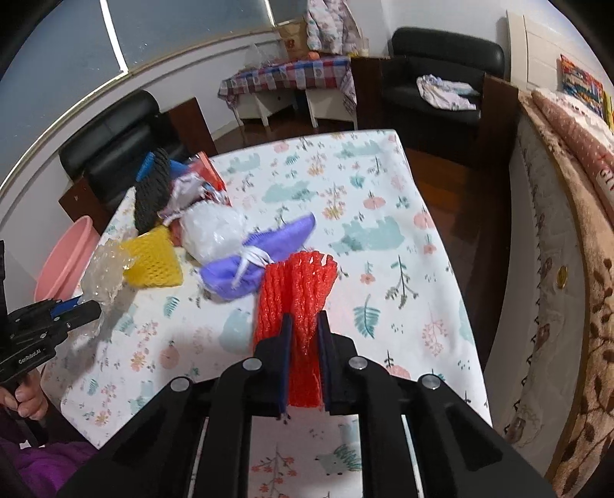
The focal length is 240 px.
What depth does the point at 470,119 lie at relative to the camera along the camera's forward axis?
74.9cm

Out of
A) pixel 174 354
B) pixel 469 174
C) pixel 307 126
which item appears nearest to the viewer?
pixel 174 354

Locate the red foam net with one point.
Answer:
[294,284]

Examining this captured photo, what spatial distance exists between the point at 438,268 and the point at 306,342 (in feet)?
0.388

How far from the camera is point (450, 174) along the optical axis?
3.207 ft

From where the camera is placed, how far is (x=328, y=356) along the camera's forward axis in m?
0.086

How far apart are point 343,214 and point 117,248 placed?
22.3cm

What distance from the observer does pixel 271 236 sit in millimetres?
179

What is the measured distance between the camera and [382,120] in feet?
3.709

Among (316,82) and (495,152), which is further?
(316,82)

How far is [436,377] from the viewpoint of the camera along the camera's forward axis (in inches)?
2.57

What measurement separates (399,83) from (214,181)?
135.1cm

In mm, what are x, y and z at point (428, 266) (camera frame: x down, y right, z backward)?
(6, 96, -168)

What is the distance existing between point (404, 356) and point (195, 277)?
0.195 m

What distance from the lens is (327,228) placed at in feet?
0.721

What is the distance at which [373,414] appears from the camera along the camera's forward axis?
5.4 centimetres

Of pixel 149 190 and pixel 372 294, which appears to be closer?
pixel 372 294

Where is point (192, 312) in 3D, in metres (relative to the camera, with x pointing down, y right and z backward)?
(0.047, -0.100, -0.190)
